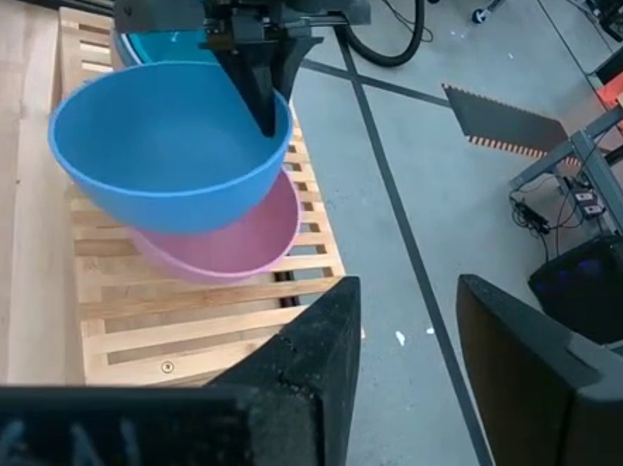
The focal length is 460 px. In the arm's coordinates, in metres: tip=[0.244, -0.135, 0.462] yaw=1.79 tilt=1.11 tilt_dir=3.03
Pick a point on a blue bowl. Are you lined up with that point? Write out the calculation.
Blue bowl: at (171, 149)
Going straight down, the gripper lands: below the image
Error right in the image ≈ -0.053 m
Error up in the image ≈ 0.217 m
Image right, in the arm's axes = (cos(yaw), sin(yaw)) = (cos(1.79), sin(1.79)) = (-0.217, 0.976)
Image up, in the arm's axes = (-sin(yaw), cos(yaw)) = (-0.976, -0.217)
Move = error right × image right + error up × image up = -0.053 × (-0.217, 0.976) + 0.217 × (-0.976, -0.217) = (-0.200, -0.099) m
New position = tip + move = (0.244, -0.135) + (-0.200, -0.099) = (0.044, -0.234) m
Length of the move = √((-0.200)² + (-0.099)²) = 0.223 m
Lined up (within 0.02 m)? 0.223 ≥ 0.02, so no
